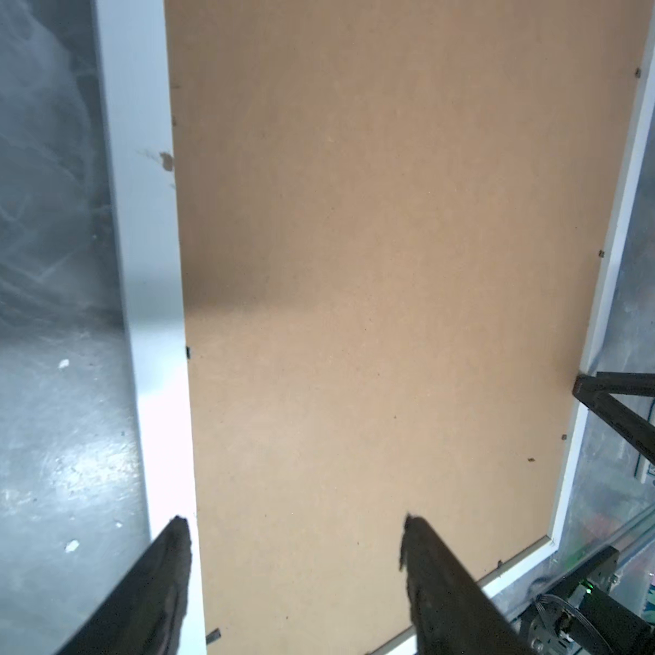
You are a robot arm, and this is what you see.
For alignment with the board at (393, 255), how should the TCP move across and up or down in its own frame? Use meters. It's 0.046 meters right and 0.039 meters up in the gripper's frame.
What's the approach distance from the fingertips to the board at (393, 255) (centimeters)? Around 11.1 centimeters forward.
